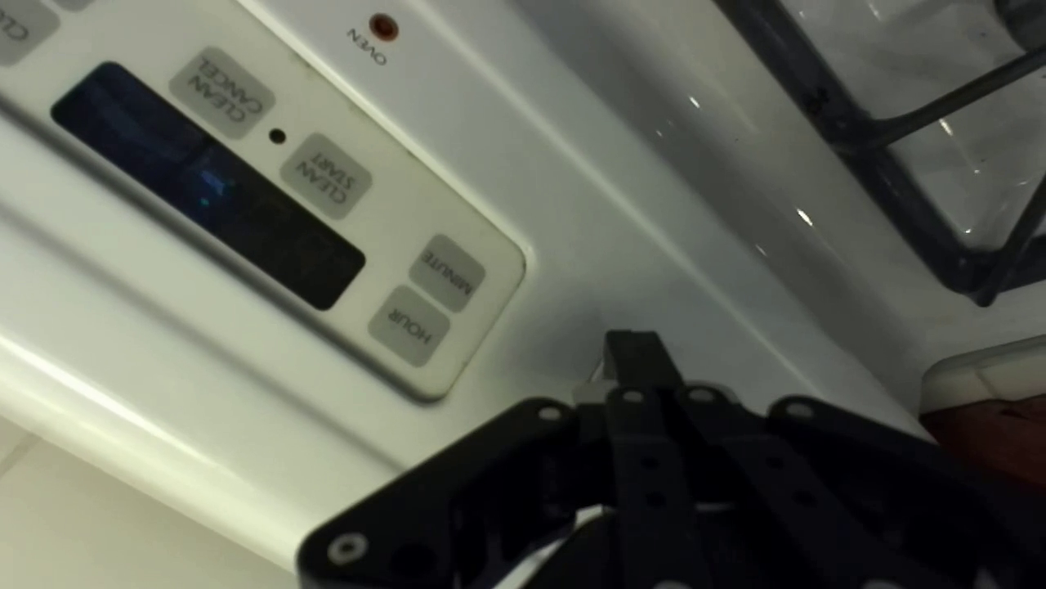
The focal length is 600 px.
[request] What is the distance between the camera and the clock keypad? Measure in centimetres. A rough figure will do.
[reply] 17 cm
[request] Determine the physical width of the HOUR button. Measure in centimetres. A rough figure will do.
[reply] 2 cm
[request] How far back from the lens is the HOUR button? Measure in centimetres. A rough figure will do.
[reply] 16 cm
